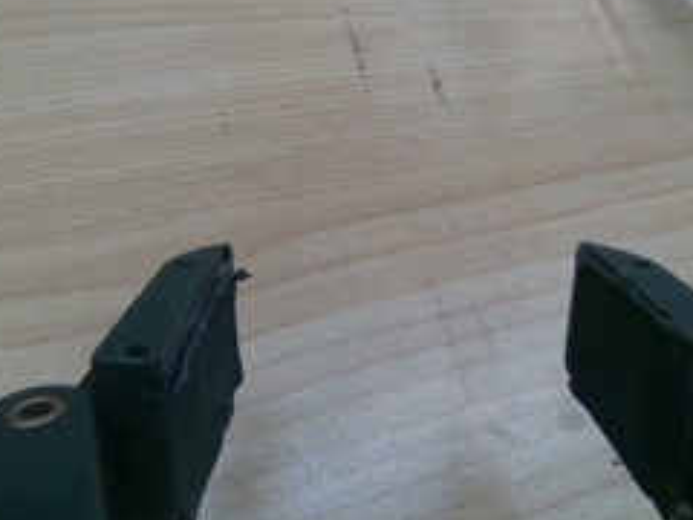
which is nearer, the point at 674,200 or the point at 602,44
point at 674,200
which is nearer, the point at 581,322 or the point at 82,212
point at 581,322
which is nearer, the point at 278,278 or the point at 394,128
point at 278,278
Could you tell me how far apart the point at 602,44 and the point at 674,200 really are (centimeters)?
6.4
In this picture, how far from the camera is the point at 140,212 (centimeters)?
16.3
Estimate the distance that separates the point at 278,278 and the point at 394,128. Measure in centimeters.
5.9
